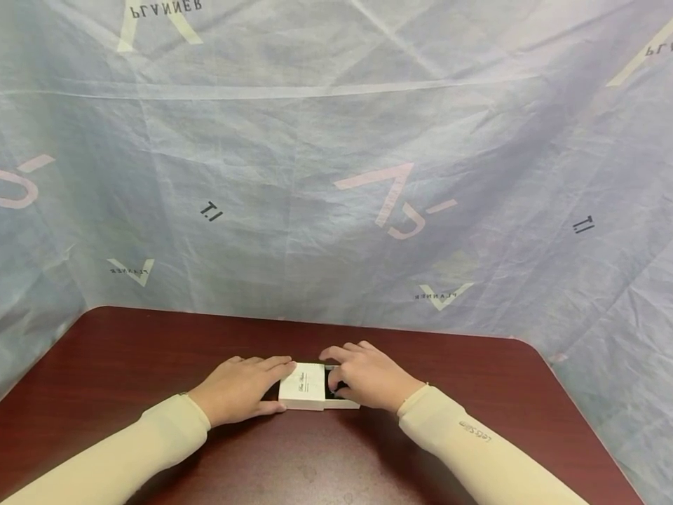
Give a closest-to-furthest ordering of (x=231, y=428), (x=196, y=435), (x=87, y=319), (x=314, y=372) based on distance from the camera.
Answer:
(x=196, y=435), (x=231, y=428), (x=314, y=372), (x=87, y=319)

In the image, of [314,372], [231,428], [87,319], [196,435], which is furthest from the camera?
[87,319]

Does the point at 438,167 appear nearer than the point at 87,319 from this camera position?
Yes

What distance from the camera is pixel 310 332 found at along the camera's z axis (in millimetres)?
735

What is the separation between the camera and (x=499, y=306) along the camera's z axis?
0.728 metres

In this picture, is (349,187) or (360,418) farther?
(360,418)

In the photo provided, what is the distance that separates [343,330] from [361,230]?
325mm

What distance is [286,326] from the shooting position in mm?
741

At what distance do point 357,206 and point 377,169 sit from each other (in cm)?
6.8

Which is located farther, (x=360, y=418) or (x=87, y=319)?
(x=87, y=319)

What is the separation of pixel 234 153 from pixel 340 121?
0.496ft

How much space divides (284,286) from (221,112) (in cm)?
35.3

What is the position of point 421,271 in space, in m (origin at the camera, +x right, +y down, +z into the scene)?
(0.163, 0.041, 0.656)

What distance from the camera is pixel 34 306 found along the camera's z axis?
54.1 centimetres

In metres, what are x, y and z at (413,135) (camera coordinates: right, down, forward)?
(0.103, -0.176, 0.457)

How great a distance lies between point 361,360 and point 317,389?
106 millimetres

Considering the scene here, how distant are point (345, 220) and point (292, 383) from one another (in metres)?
0.324

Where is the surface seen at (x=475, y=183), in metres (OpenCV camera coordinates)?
(0.208, -0.115, 0.513)

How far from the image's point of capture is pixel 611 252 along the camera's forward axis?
609 millimetres

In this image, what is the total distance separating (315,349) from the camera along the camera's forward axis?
66.3cm

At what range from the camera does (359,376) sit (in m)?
0.498

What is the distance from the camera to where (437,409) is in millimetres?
442

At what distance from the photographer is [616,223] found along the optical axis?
22.87 inches
